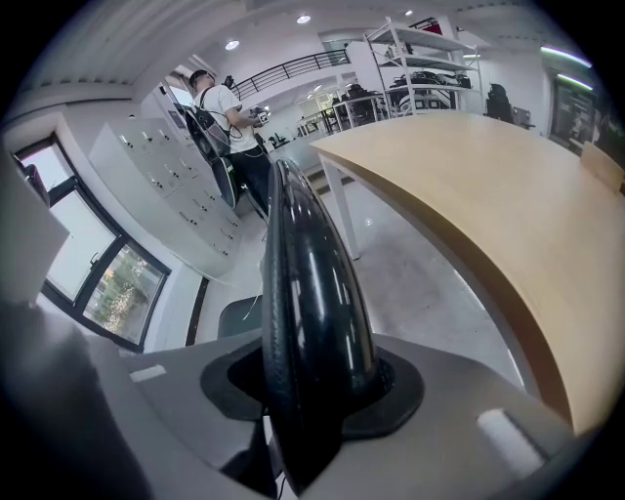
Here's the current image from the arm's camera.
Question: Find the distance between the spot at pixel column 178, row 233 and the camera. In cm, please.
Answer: 105.5cm from the camera.

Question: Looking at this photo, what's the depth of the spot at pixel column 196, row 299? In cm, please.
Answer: Around 128.2cm.

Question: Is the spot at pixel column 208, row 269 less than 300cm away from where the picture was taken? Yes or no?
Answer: Yes

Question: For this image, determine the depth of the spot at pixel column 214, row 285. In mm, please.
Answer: Around 1439mm.

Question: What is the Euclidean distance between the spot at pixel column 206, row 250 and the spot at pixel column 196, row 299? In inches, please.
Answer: The distance is about 21.5in.

